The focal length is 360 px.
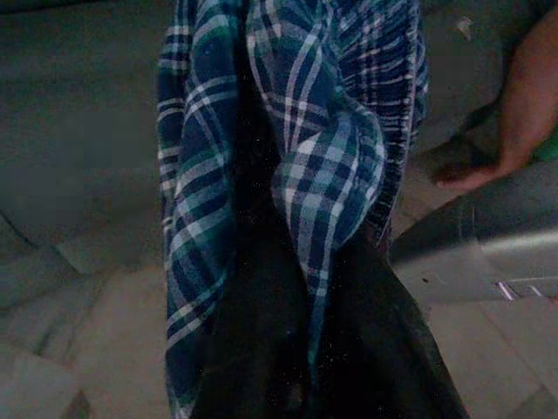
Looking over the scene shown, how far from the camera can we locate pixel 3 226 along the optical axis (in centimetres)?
45.8

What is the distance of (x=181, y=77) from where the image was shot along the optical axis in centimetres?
10.3

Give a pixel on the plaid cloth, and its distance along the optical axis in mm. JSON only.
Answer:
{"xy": [288, 218], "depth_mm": 64}

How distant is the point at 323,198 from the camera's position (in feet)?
0.202

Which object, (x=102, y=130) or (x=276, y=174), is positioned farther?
(x=102, y=130)

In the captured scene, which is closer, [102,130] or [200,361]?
[200,361]

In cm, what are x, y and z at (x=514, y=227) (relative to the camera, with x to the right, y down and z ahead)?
(17.4, 1.4, 25.9)

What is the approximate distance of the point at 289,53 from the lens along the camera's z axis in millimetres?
72

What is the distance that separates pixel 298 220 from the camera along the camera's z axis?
0.062 m

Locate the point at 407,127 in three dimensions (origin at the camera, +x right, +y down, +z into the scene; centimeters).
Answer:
(4.2, -2.7, 11.6)

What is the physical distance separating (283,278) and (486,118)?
1.032 m

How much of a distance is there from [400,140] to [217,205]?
0.234 ft

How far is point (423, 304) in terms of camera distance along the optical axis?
1.224 feet

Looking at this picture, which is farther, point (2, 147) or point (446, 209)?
point (2, 147)

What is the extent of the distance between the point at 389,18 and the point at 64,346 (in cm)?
84.4

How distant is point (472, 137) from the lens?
3.523ft

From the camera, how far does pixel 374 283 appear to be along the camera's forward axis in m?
0.061
